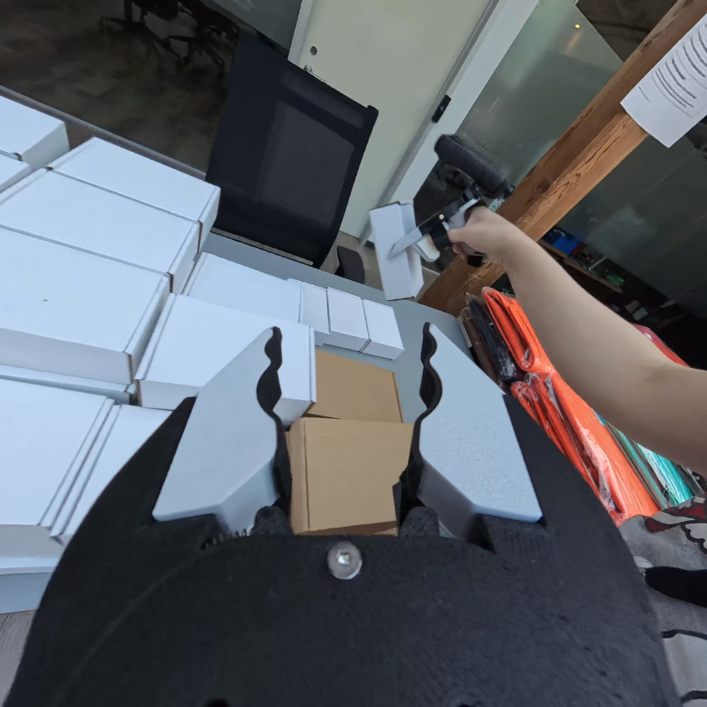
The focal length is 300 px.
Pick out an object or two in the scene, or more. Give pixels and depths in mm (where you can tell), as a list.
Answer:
- white box [394,264]: 512 mm
- grey desk [421,317]

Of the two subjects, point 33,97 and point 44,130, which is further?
point 33,97

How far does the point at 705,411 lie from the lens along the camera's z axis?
0.285 meters

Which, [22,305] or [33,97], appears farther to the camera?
[33,97]

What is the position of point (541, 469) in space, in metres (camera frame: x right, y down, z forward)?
(0.044, 0.027, 0.069)

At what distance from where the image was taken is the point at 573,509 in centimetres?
6.1

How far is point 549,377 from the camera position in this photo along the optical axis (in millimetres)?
774

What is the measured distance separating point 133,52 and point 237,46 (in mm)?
3470

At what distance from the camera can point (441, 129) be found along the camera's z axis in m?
2.090

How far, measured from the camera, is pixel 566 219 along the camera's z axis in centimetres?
285.4

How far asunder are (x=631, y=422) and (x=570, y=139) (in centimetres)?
129.3

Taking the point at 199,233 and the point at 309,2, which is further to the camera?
the point at 309,2

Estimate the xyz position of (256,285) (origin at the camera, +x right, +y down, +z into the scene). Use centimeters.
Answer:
(-14.5, -10.2, 44.4)

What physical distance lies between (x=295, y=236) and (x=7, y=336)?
101.3 centimetres

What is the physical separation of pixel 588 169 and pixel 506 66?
142.4 cm

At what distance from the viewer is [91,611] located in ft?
0.157

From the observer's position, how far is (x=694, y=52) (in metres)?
0.863

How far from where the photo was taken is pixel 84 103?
208.2 centimetres
